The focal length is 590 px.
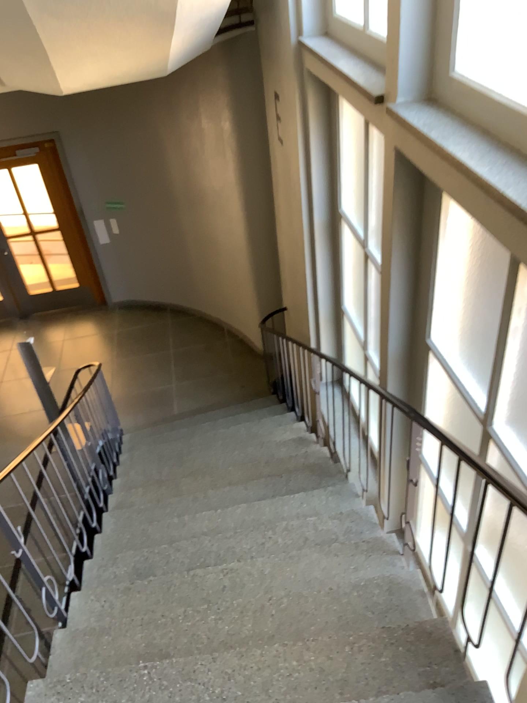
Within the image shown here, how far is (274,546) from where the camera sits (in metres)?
3.10

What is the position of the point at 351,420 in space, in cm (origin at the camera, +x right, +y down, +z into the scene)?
(52, 44, 341)

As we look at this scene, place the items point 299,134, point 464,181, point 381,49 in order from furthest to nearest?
point 299,134 > point 381,49 > point 464,181

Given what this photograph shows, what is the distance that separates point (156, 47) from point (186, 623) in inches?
134

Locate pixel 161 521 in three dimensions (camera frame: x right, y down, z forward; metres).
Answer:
(-0.62, 1.10, 3.63)

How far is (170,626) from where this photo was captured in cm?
252

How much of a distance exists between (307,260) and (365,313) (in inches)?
34.8

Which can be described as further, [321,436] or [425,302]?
[321,436]

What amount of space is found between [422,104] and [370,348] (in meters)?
2.03

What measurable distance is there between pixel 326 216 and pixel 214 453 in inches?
81.1

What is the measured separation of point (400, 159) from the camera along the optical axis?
8.12 feet

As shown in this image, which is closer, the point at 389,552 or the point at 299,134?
the point at 389,552

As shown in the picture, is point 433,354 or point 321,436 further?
point 321,436

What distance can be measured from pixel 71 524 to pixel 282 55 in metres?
3.47

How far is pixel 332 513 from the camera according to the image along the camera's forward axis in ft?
11.2

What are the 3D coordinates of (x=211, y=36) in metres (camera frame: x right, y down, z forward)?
(-0.35, -2.12, 4.04)

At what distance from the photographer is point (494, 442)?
2414 mm

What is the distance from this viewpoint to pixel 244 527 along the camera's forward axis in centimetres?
337

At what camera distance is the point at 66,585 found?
2.78 meters

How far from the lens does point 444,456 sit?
2.19m

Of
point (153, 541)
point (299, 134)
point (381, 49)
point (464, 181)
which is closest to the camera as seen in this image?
point (464, 181)

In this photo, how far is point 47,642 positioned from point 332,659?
1.14 m

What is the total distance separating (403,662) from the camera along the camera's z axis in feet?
6.97
